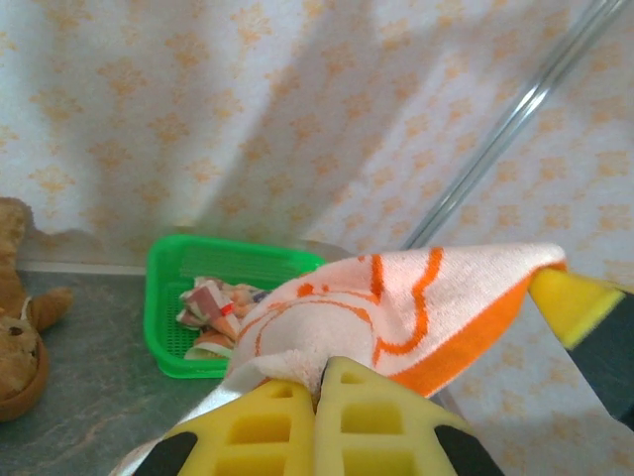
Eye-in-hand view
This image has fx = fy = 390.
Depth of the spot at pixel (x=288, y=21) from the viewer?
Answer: Roughly 54 centimeters from the viewpoint.
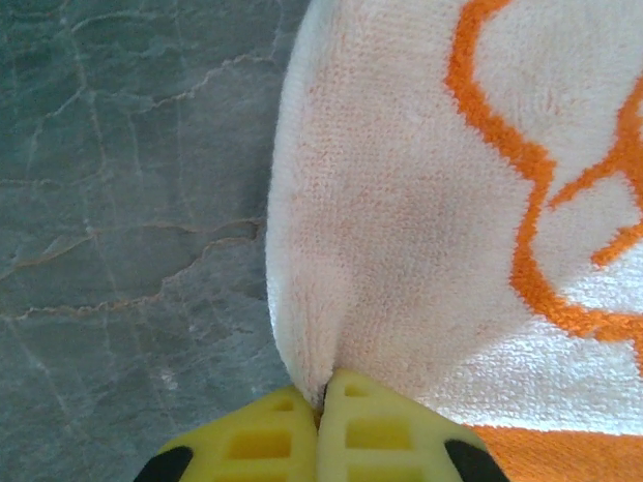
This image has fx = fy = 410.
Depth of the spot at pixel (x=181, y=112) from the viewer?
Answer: Roughly 9 centimeters from the viewpoint.
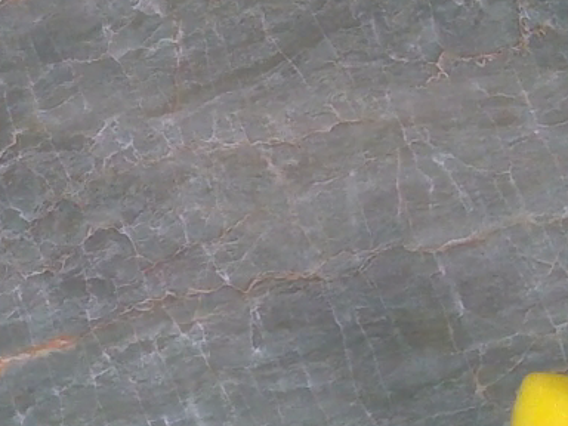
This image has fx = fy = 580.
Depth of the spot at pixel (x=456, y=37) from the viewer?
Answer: Roughly 23 centimeters from the viewpoint.
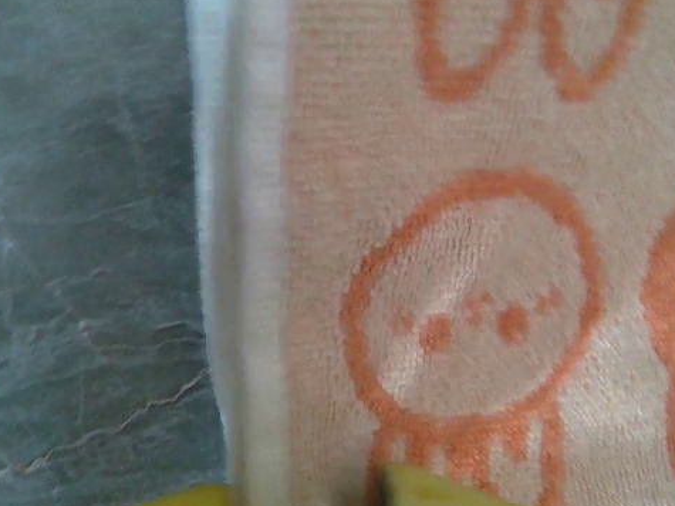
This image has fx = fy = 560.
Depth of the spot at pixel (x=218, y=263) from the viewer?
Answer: Roughly 9 centimeters from the viewpoint.
